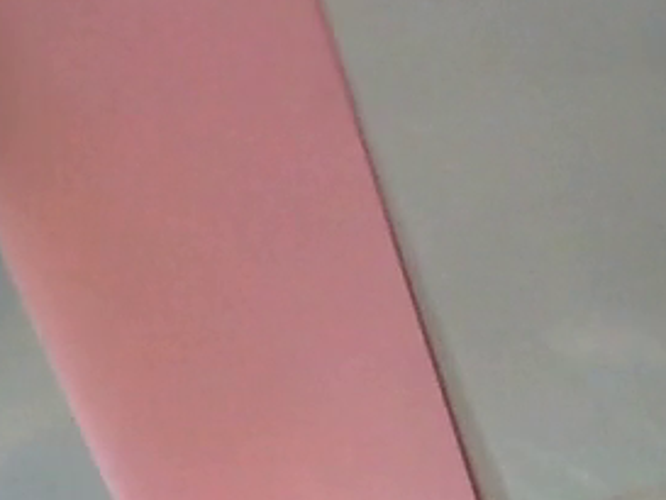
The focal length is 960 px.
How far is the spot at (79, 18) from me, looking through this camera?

About 6.0 in.

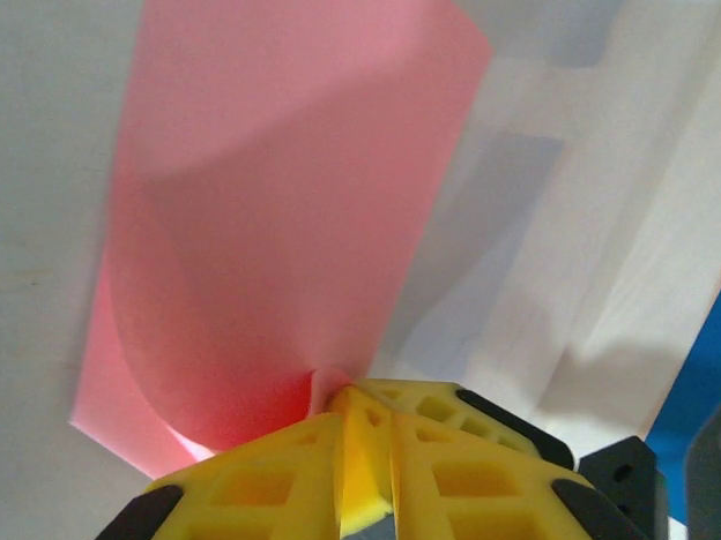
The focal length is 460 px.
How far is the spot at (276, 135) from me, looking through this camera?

About 3.4 in.

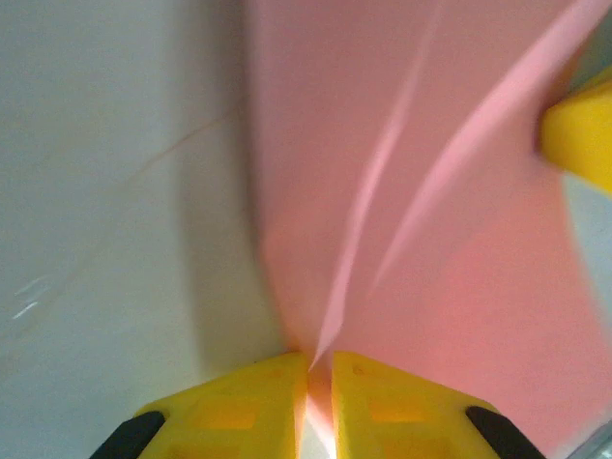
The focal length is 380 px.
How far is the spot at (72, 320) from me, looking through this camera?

About 2.4 in.

